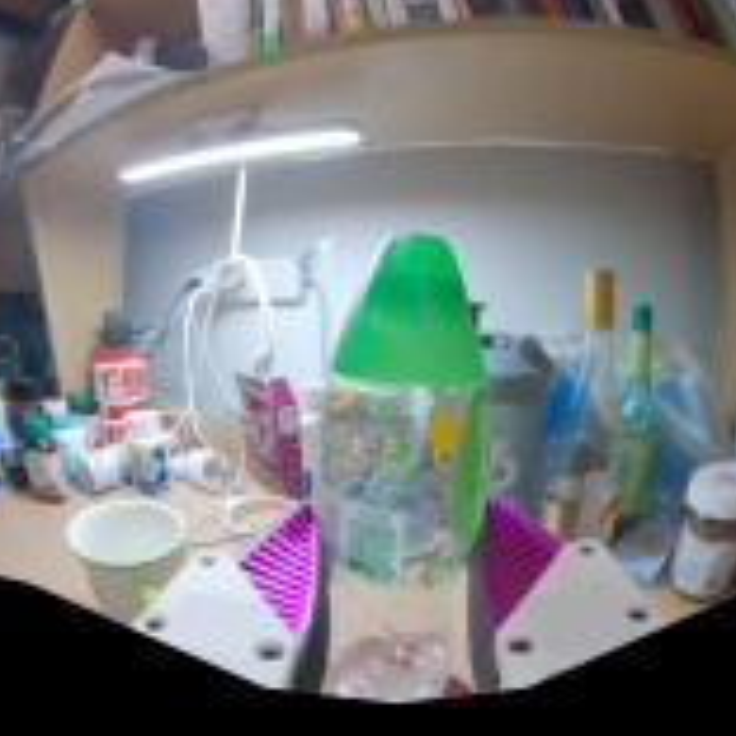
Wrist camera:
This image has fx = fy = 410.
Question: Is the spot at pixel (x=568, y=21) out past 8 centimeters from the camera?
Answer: Yep

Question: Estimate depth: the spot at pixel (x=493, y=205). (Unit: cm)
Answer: 57.0 centimeters

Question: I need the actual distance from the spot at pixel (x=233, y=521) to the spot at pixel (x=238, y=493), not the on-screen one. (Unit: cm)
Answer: 7.9 centimeters

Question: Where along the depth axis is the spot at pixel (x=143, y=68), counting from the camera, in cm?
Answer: 23.7 centimeters

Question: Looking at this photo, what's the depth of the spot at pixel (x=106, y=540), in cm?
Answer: 25.2 centimeters

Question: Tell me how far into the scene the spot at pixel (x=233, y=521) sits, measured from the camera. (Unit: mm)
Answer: 435 millimeters

